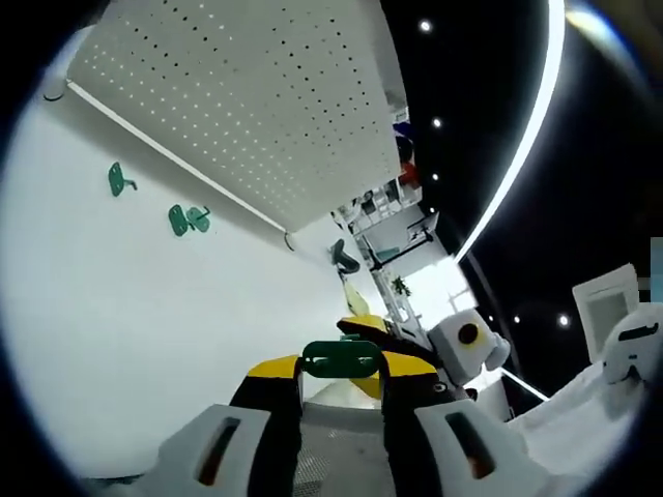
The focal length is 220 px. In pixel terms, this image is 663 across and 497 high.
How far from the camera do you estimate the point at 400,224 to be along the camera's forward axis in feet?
17.616

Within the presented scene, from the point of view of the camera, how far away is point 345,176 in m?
0.503

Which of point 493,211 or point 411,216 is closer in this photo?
point 493,211

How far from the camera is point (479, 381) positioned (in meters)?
3.974

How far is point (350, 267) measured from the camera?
997 mm

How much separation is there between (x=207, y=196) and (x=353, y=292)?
31.06 inches

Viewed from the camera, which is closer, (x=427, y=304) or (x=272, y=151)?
(x=272, y=151)

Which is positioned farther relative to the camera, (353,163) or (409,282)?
(409,282)

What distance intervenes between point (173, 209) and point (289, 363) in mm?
269

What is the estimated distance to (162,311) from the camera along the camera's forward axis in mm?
173

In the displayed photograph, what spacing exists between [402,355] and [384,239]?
5.370 m

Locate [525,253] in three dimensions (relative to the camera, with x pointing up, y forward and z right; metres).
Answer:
(0.005, 2.501, 2.977)

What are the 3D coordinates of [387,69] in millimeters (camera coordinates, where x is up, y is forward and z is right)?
(2636, 2260, 733)

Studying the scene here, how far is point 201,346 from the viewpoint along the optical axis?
20.1 cm

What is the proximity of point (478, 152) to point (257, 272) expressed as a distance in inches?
136.88

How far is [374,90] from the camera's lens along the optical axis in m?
0.311

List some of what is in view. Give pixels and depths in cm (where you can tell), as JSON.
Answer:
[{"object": "white perforated mounting plate", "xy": [249, 104], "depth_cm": 26.1}, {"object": "white table", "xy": [155, 342]}]

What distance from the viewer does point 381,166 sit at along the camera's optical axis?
0.514m
